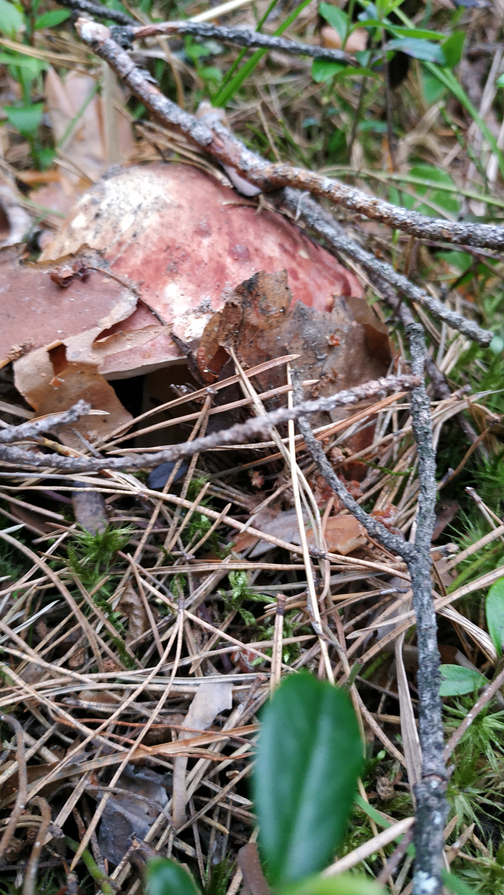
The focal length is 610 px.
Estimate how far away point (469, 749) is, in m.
0.105
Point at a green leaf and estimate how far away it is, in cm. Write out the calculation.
Location: (305, 777)
Edge pixels: (291, 882), (316, 678)
Span in the image = sqrt((316 - 291)^2 + (882 - 678)^2) = 206 px
Real span ≈ 2.4 cm
Distance = focal length * real span / span in the image = 610 * 2.4 / 206 = 7.1 cm
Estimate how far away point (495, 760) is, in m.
0.106
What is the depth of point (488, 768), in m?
0.105
